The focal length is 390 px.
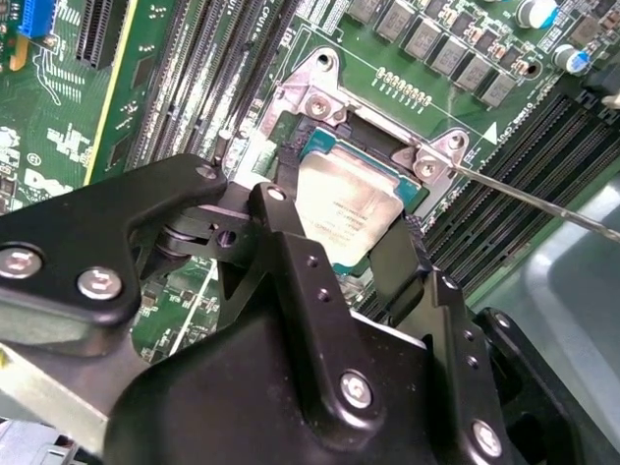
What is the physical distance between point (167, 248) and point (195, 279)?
8.7cm

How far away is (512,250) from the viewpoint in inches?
6.61

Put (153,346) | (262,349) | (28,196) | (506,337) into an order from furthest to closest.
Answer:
(153,346) > (28,196) > (506,337) > (262,349)

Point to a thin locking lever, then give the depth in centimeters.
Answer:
(530, 200), 10.7 centimeters

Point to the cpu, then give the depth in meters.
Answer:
(349, 207), 0.144 meters

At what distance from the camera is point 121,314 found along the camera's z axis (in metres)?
0.06

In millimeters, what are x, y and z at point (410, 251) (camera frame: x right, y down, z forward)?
(33, 6, 129)

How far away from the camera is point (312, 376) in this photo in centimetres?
6.3

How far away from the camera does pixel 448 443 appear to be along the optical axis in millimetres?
67

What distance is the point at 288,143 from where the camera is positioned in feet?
0.47

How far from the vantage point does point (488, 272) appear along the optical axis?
0.17 meters

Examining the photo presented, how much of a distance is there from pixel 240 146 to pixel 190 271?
0.229 feet

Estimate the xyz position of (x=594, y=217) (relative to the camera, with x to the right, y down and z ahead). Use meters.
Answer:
(0.115, -0.006, 0.156)

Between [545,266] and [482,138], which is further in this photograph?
[545,266]

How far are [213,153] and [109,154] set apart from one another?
0.04 m

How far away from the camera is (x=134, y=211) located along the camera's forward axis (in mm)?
80

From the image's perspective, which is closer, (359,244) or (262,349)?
(262,349)

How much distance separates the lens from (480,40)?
0.405ft

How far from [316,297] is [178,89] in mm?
96
